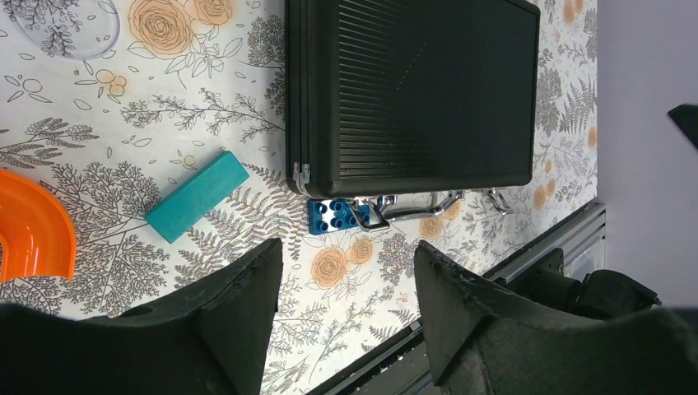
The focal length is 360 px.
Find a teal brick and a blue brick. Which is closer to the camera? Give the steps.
Teal brick: pixel (197, 196), depth: about 25.3 cm
Blue brick: pixel (337, 216), depth: about 33.0 cm
Comparison: 25.3 < 33.0
Answer: teal brick
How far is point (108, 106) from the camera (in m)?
0.23
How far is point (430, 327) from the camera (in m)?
0.11
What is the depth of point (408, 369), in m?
0.43
